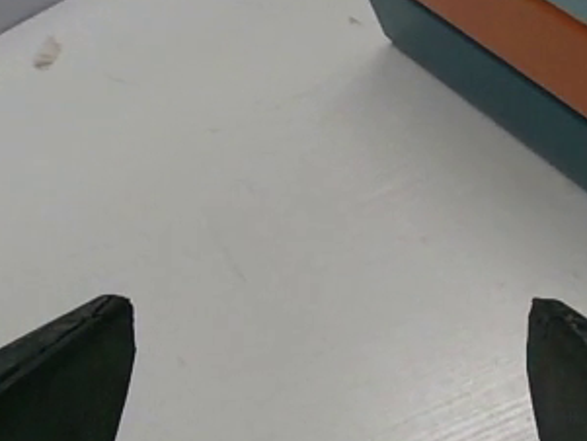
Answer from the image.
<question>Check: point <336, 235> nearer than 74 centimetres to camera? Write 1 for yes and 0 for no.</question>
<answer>1</answer>
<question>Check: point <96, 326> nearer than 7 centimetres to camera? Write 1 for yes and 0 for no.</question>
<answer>0</answer>
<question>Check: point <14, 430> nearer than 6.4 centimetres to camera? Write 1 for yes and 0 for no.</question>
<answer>0</answer>
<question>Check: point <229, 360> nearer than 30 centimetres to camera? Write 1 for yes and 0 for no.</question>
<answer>0</answer>
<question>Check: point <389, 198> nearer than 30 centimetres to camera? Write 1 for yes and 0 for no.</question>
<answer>0</answer>
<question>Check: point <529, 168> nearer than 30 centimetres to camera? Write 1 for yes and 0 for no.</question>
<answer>0</answer>
